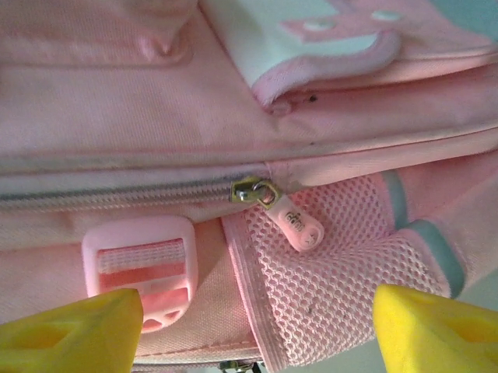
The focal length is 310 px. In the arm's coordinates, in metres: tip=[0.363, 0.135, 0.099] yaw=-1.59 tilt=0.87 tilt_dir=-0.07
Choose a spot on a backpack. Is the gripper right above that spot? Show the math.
Backpack: at (251, 162)
Going straight down, the gripper lands at: (252, 306)
Gap right in the image ≈ -0.001 m
Gap up in the image ≈ 0.045 m
Image right, in the arm's axes = (cos(yaw), sin(yaw)) = (cos(-1.59), sin(-1.59)) = (-0.019, -1.000)
Image up, in the arm's axes = (-sin(yaw), cos(yaw)) = (1.000, -0.019)
Move = gap right × image right + gap up × image up = -0.001 × (-0.019, -1.000) + 0.045 × (1.000, -0.019) = (0.045, 0.000) m
Goal = tip + move = (0.363, 0.135) + (0.045, 0.000) = (0.408, 0.135) m
Length of the move = √(0.045² + 0.000²) = 0.045 m
Lined up (within 0.02 m)? 0.045 ≥ 0.02, so no
